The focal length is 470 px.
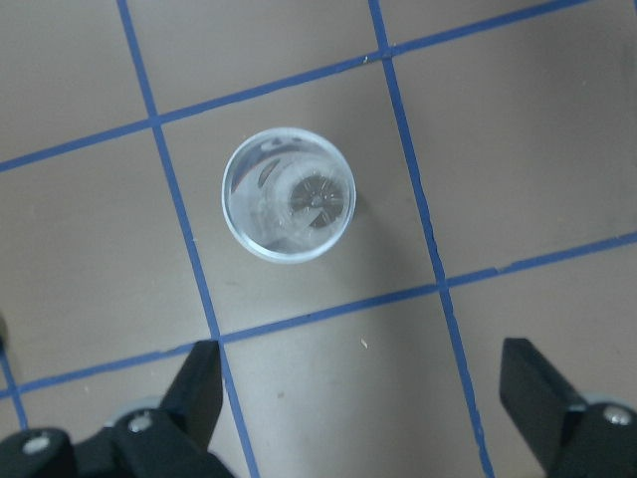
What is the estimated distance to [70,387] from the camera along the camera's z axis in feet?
1.647

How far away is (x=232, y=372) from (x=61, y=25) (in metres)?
0.399

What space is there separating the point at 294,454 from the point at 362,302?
0.178m

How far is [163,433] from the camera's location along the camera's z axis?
96 mm

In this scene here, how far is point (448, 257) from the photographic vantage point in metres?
0.464

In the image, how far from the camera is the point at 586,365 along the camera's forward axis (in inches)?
18.16

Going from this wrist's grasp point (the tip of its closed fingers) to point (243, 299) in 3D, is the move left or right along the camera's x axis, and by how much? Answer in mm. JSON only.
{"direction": "left", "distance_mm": 98}

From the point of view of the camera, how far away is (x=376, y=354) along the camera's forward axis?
47.5 cm

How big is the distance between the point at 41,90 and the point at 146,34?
0.126 meters

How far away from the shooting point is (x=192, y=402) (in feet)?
0.376

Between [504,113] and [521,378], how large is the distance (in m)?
0.379

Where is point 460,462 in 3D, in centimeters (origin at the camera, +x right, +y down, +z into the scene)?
(13.7, 23.1, 47.7)

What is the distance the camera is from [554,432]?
4.30 inches

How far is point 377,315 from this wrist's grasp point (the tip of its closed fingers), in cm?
31.9

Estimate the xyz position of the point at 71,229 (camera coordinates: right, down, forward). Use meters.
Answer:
(-0.269, -0.008, 0.489)

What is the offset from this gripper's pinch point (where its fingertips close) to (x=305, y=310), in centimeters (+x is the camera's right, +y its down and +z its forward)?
(-3.4, 3.6, 31.9)

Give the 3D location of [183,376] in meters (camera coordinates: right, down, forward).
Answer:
(-0.037, 0.036, 0.120)

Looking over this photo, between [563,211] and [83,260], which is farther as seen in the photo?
[83,260]

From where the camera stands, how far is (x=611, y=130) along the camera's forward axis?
0.445m

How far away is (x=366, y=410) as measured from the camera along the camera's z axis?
48.0cm

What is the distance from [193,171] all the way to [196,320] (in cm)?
15.4

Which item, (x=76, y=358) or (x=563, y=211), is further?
(x=76, y=358)

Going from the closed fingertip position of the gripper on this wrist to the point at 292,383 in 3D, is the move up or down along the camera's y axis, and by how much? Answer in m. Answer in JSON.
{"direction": "down", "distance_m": 0.114}

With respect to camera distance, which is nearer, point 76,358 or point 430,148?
point 430,148

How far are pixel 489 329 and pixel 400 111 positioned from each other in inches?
9.22
